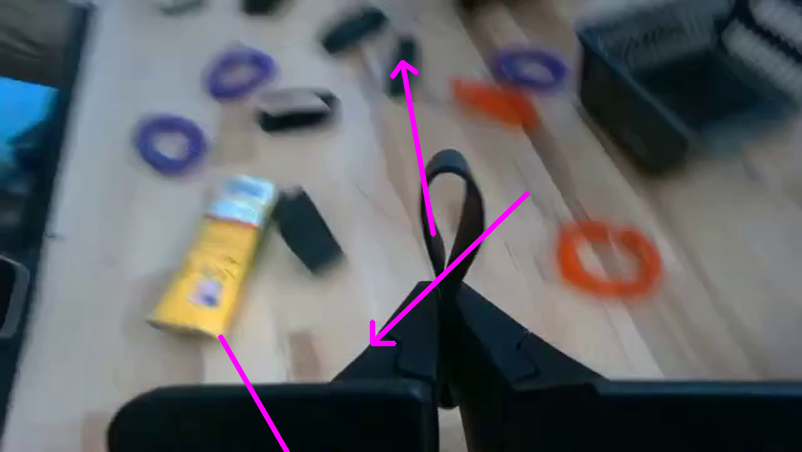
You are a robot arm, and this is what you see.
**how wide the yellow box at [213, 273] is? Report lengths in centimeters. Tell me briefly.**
Something like 3.5 centimetres.

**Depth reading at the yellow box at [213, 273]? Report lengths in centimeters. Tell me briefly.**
Close to 21.3 centimetres.

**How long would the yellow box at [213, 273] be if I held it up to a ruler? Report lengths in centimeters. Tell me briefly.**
9.5 centimetres or so.

